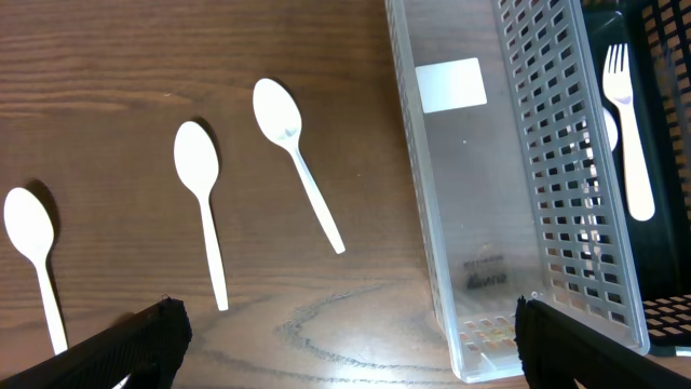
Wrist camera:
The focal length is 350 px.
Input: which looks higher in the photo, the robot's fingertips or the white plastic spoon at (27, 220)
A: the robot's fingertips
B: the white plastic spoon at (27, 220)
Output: B
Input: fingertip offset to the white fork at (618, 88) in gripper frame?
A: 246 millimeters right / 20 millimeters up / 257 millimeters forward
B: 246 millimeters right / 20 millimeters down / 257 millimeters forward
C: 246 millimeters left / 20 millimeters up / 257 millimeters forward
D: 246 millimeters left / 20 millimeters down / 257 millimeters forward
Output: A
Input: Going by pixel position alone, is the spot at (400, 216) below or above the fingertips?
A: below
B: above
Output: B
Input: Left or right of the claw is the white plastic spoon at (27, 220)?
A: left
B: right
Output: A
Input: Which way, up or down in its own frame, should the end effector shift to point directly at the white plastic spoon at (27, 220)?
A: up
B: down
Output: B
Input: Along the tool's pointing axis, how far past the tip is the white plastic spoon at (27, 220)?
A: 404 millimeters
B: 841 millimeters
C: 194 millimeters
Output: C
